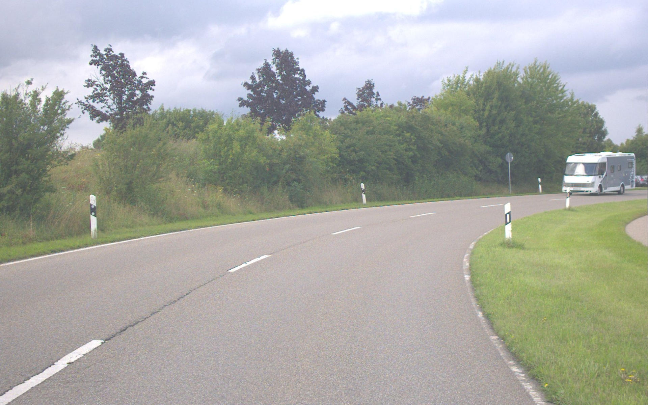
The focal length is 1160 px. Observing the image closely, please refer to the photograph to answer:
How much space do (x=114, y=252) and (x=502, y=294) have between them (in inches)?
384

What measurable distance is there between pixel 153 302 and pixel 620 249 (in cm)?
1336

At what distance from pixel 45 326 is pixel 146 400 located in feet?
12.9

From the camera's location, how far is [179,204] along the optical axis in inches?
1481

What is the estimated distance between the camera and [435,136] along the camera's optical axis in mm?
66207

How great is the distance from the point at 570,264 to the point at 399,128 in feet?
145

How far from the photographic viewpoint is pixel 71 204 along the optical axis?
30930 mm

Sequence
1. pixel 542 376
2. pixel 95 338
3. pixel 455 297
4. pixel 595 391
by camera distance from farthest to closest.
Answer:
1. pixel 455 297
2. pixel 95 338
3. pixel 542 376
4. pixel 595 391

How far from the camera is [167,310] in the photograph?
13.2 metres

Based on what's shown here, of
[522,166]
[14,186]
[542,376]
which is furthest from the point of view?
[522,166]

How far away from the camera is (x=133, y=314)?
12713mm

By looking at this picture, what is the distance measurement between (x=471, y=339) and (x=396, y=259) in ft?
34.2

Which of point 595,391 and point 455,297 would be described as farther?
point 455,297

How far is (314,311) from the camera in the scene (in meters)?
13.3

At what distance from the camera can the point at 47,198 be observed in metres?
29.9

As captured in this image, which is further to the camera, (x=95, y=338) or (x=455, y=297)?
(x=455, y=297)

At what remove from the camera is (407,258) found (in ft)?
71.9

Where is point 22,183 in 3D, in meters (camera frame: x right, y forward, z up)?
(-7.36, 28.39, 0.38)

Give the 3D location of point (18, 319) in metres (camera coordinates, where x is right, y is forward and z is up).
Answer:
(-3.17, 12.08, -1.25)

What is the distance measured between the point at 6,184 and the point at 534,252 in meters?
13.4

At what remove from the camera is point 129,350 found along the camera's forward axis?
404 inches

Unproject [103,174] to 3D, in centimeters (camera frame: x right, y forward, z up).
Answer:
(-722, 3816, 78)

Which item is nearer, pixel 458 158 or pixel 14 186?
pixel 14 186
